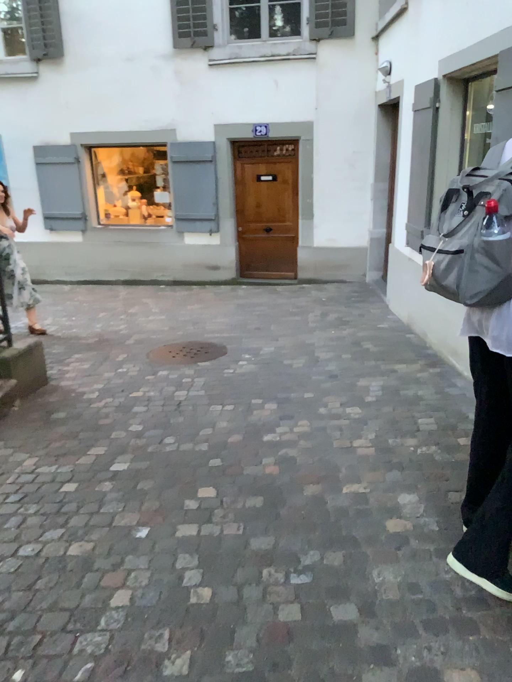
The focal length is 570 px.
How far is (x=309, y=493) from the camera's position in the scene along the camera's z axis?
2.65m

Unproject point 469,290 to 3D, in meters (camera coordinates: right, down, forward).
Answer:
(0.62, -0.12, 1.65)

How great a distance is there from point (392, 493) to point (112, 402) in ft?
7.16

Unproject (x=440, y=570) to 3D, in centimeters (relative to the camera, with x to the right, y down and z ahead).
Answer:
(67, 86, 206)

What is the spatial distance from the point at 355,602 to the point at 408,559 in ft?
1.02

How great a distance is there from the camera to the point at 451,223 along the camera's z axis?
5.67 ft

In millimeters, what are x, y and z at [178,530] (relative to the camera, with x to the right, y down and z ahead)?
(-323, 834, 2420)

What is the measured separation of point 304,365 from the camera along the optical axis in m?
4.61

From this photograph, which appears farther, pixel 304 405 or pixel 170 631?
pixel 304 405

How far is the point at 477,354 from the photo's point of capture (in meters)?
1.92

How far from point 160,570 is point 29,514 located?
825mm

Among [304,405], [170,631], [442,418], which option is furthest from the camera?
[304,405]

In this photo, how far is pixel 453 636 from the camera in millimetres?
1759

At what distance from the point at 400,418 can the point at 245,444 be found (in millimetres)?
953

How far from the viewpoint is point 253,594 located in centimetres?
200

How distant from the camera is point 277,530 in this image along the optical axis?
7.79 feet

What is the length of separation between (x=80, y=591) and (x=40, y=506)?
0.74m

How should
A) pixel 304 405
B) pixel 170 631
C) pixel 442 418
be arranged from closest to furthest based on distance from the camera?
pixel 170 631 → pixel 442 418 → pixel 304 405

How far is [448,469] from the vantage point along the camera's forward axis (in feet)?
9.05

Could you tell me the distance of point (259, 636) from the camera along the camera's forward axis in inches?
71.3

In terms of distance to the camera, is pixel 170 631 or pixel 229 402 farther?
pixel 229 402

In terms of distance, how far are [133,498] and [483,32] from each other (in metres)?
3.52
